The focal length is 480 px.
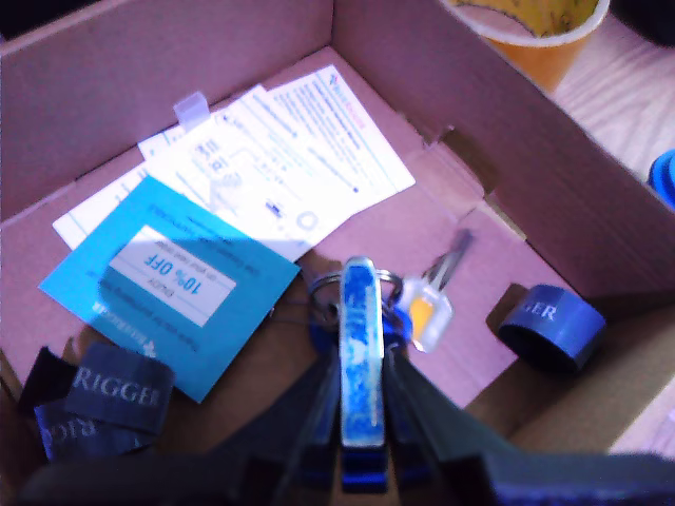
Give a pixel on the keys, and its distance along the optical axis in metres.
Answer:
[363, 316], 0.119 metres

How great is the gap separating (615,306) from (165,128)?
0.203 metres

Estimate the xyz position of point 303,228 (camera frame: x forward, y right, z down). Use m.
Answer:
(0.202, -0.020, -0.015)

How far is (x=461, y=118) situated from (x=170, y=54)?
11.8cm

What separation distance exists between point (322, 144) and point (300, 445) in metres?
0.161

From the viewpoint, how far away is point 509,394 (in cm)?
18.3

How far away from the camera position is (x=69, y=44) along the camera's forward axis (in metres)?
0.155

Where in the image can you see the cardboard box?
(443, 62)

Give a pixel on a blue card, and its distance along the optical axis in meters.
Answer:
(168, 286), 0.186 meters

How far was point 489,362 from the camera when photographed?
187 millimetres

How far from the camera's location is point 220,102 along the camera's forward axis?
0.223 metres

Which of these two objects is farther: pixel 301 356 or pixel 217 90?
pixel 217 90

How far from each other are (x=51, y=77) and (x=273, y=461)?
0.155m

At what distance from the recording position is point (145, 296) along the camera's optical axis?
0.184m

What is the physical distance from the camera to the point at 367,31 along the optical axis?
8.35 inches

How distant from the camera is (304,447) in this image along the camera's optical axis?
85 mm

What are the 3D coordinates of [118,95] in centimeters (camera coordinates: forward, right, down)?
(18.3, -8.8, -6.4)

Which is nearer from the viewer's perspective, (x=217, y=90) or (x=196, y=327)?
(x=196, y=327)

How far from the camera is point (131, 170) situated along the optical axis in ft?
0.678

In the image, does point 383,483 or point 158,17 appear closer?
point 383,483
